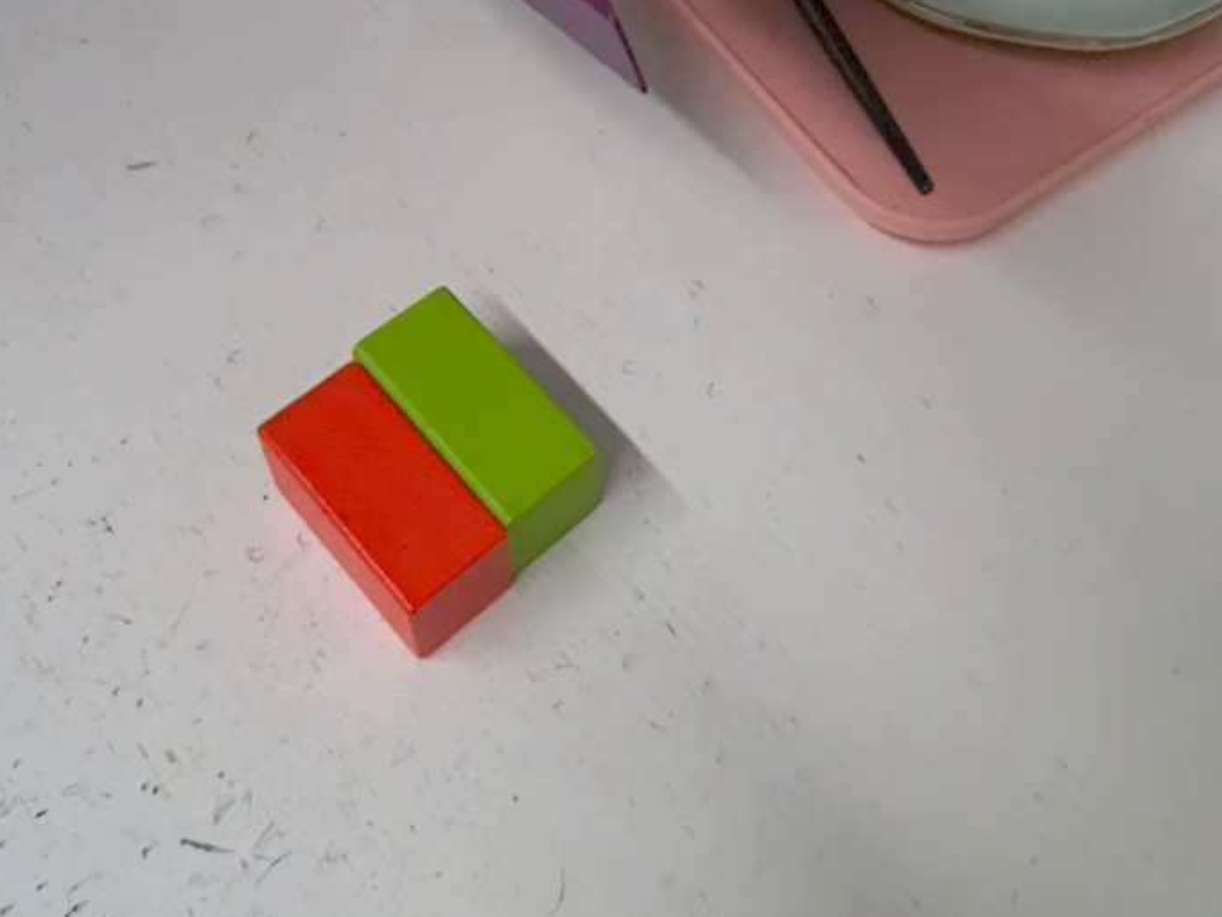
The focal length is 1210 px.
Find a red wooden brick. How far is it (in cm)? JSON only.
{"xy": [363, 476], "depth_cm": 28.2}
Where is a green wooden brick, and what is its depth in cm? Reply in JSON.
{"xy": [506, 438], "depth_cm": 29.0}
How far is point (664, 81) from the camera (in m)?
0.388
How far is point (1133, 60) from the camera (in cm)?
40.7
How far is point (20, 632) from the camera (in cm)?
28.7
